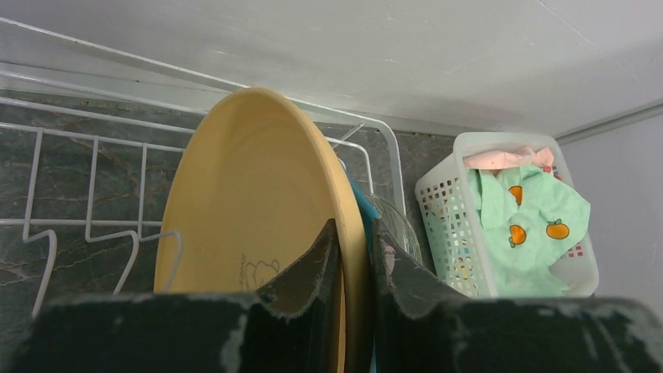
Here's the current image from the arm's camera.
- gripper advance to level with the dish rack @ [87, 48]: 16.9 centimetres.
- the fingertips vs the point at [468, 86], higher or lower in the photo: Lower.
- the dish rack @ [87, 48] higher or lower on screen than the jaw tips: Higher.
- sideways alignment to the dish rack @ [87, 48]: Left by 20.3 centimetres.
